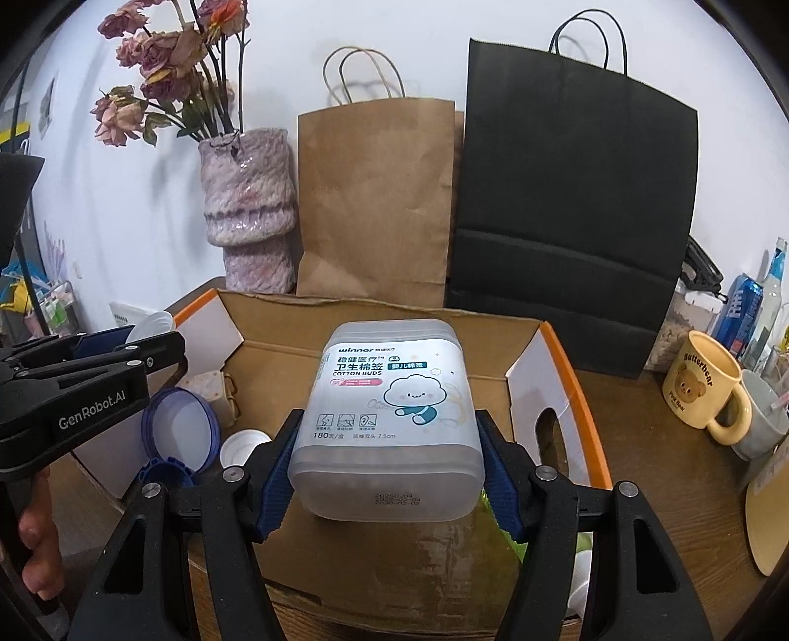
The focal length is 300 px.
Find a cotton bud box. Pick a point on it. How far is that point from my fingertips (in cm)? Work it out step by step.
Where the fingertips would meet: at (392, 417), depth ≈ 12.9 cm
Cotton bud box: at (390, 419), depth ≈ 9.2 cm
Ahead = object depth - fingertip depth = 9.2 - 12.9 = -3.7 cm
Right of the fingertips ≈ -0.1 cm
Down from the fingertips ≈ -1.0 cm
Distance = √(ahead² + right² + down²) = √((-3.7)² + (-0.1)² + (-1.0)²) = 3.8 cm
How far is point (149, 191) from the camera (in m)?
0.469
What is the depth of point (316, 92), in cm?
31.1
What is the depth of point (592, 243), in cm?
23.2
